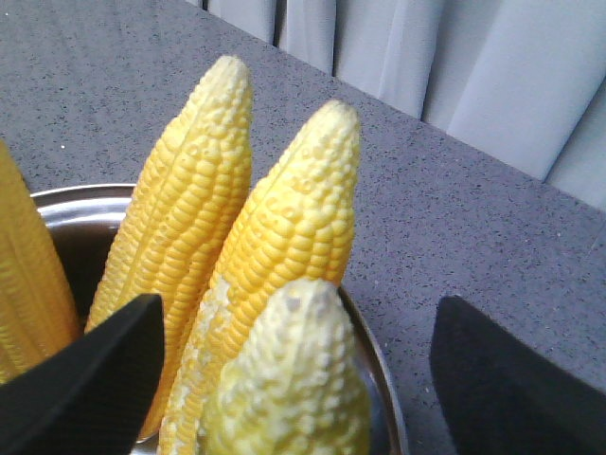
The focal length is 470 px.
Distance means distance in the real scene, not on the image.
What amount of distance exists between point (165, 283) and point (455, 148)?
1.190ft

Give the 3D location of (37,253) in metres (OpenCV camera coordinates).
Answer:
(-0.103, 0.015, 0.183)

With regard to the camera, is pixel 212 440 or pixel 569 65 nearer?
pixel 212 440

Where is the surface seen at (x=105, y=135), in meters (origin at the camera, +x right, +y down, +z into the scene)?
(-0.195, -0.078, 0.465)

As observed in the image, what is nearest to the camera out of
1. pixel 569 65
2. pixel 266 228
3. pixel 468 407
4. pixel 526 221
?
pixel 468 407

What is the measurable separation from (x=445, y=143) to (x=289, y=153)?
357mm

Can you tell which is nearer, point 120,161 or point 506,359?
point 506,359

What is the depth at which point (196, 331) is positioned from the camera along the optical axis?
0.186 meters

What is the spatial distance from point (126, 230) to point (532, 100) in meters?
0.351

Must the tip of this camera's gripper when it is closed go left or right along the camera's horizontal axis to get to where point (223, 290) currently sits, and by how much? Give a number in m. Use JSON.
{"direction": "left", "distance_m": 0.029}

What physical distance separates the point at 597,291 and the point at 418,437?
19.3cm

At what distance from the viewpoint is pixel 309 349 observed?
9.3 centimetres

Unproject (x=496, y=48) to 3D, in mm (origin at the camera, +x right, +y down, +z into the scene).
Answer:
(162, -138, 395)

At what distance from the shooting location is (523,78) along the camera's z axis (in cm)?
39.1

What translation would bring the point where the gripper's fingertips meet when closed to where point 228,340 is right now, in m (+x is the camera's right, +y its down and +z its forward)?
(-0.027, 0.016, 0.048)

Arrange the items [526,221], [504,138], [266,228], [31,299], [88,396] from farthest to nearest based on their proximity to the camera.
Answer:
[504,138]
[526,221]
[31,299]
[266,228]
[88,396]

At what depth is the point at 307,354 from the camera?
93 mm

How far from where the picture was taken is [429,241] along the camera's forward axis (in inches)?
15.48

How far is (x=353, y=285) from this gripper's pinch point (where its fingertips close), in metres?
0.246

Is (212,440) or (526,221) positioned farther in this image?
(526,221)

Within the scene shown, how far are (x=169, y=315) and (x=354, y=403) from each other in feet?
0.375

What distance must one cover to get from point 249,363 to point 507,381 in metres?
0.050

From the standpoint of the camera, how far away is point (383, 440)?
16.5 centimetres

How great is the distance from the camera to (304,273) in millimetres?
154

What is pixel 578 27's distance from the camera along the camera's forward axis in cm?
33.9

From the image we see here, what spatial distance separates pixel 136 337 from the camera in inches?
3.82

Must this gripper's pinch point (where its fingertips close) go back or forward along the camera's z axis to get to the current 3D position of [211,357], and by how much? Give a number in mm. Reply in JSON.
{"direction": "forward", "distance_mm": 56}
